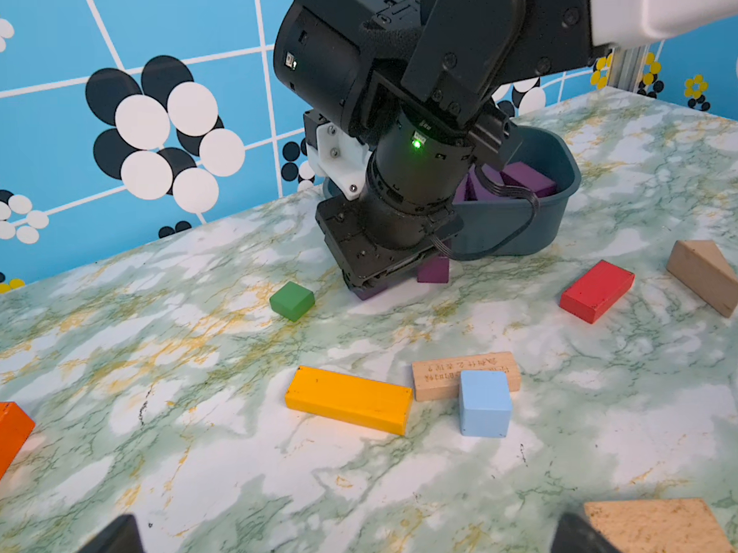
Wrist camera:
If someone viewed this photo upside down, would the yellow bar located at (x=344, y=397) look lower than the green cube located at (x=290, y=299) to them? Answer in JSON. Answer: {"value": "no"}
In image coordinates where x increases rightward, what sign, negative or positive, does the horizontal displacement from the pale blue cube located at (x=486, y=406) to the green cube located at (x=290, y=299) have? Answer in JSON. Answer: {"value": "negative"}
If the robot clears objects from right to left in the image, which does it pick first, the green cube located at (x=290, y=299) or the red block located at (x=607, y=281)? Answer in JSON. Answer: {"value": "the red block"}
Dragging a cursor across the photo from the right edge to the left edge, which would it pass first, the red block located at (x=607, y=281) or the yellow bar located at (x=344, y=397)? Answer in JSON. Answer: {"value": "the red block"}
Suppose the planner mirrors the frame horizontally. Which side, right or left, holds the pale blue cube located at (x=486, y=406)? Answer in JSON. Answer: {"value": "left"}
